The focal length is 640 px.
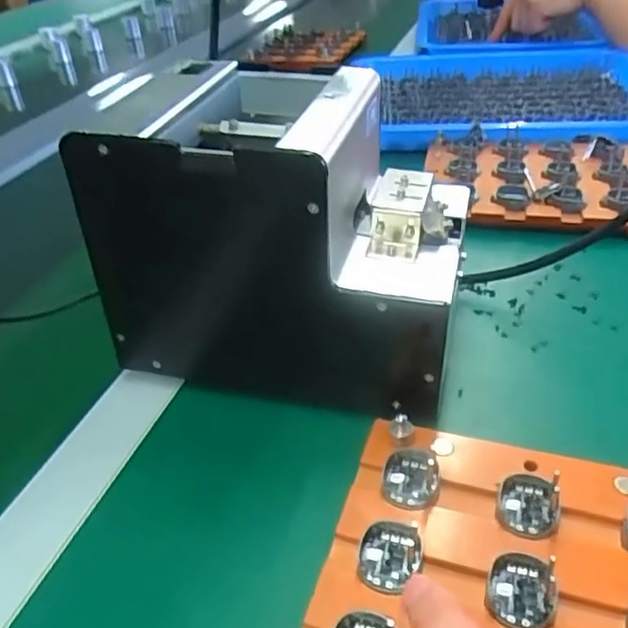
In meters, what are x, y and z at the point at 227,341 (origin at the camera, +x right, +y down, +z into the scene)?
(-0.045, 0.014, 0.331)

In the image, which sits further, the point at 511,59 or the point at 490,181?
the point at 511,59

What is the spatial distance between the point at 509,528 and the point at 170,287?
191 millimetres

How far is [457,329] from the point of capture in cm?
40.3

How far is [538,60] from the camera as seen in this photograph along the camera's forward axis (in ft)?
2.54

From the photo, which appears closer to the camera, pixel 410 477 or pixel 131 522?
pixel 410 477

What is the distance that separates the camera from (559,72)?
0.74 m

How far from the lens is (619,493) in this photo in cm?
27.5

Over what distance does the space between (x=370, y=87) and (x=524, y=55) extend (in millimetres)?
542

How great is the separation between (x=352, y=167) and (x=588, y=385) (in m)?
0.18

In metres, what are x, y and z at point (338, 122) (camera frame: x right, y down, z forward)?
(0.013, -0.099, 0.328)

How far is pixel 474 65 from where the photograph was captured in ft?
2.53

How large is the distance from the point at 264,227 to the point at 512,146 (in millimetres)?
380

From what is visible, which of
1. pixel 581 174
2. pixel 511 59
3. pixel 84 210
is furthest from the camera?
pixel 511 59

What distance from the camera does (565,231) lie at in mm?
475

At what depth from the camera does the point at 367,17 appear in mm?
2169

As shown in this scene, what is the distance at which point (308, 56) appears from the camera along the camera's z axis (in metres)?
0.96

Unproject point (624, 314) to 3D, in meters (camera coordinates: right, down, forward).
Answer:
(0.194, 0.000, 0.398)

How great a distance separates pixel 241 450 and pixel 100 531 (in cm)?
8.3

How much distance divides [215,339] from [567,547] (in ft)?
0.62

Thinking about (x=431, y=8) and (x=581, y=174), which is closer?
(x=581, y=174)

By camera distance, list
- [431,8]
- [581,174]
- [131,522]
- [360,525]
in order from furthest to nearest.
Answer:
[431,8]
[581,174]
[131,522]
[360,525]

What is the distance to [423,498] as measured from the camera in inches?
10.83
